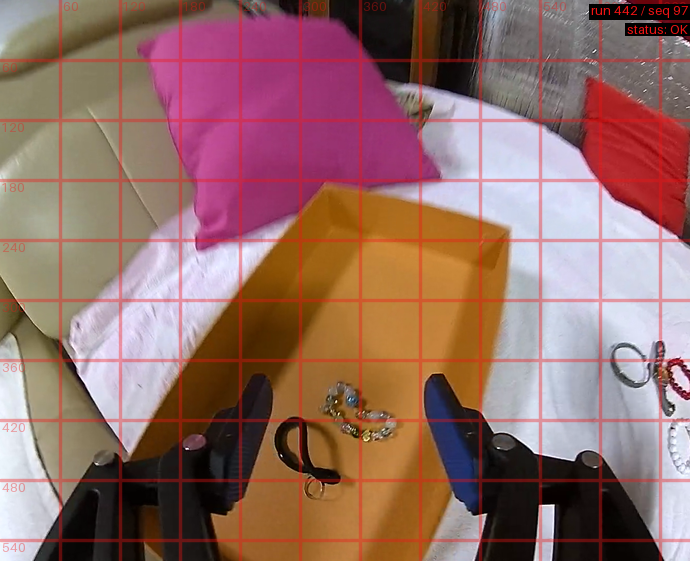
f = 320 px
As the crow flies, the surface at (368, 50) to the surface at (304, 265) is 0.842 m.
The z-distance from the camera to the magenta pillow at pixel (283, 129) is 0.357 m.
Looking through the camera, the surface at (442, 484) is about 0.182 m away.
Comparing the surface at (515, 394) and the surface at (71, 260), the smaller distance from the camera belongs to the surface at (515, 394).
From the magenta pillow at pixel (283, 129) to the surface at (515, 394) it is 0.381 m.
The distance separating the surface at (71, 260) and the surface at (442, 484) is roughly 0.483 m.
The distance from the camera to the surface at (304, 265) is 0.343 m.
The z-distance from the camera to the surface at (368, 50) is 0.803 m.
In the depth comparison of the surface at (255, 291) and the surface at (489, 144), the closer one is the surface at (255, 291).
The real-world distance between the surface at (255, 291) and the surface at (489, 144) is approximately 0.538 m.
